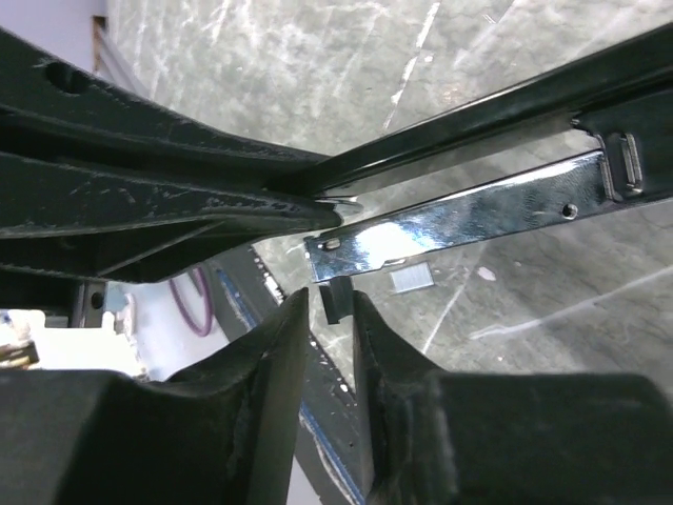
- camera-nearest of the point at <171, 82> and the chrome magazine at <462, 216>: The chrome magazine at <462, 216>
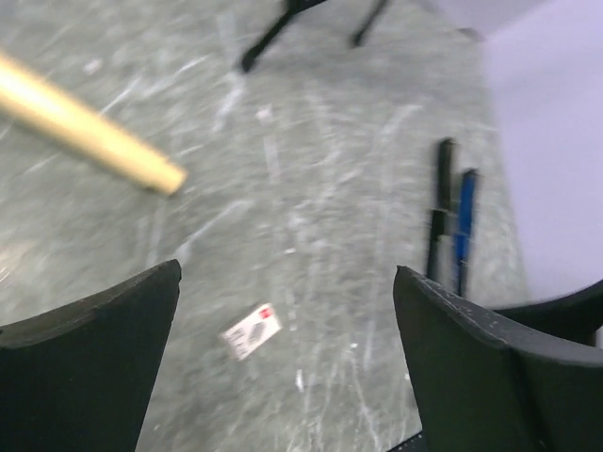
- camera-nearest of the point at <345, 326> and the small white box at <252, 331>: The small white box at <252, 331>
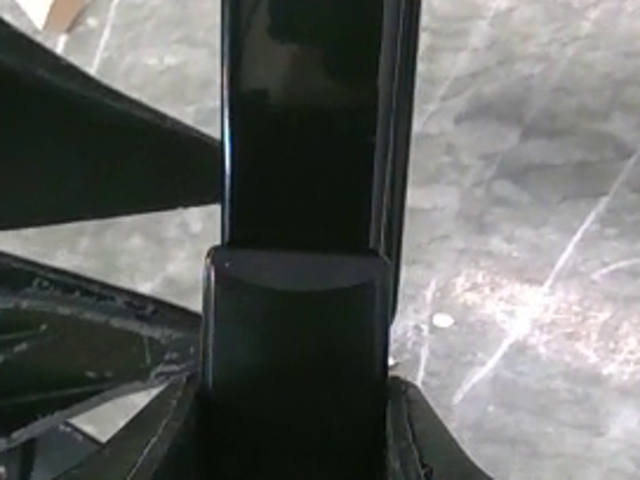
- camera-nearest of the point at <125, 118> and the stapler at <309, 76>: The stapler at <309, 76>
